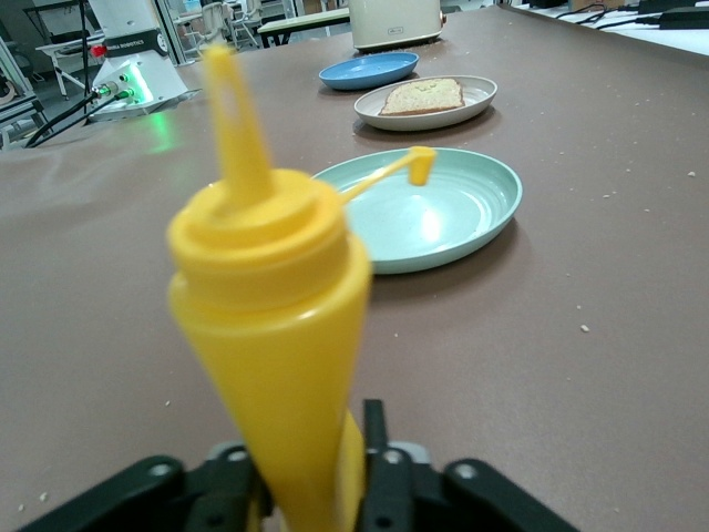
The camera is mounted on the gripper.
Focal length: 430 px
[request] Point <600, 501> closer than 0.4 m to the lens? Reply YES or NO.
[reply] YES
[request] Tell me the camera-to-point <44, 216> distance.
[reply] about 0.528 m
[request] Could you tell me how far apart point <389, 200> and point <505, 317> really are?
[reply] about 0.178 m
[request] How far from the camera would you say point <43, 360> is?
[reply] about 0.300 m
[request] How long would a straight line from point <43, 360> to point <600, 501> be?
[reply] about 0.346 m
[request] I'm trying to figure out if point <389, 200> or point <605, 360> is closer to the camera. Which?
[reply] point <605, 360>
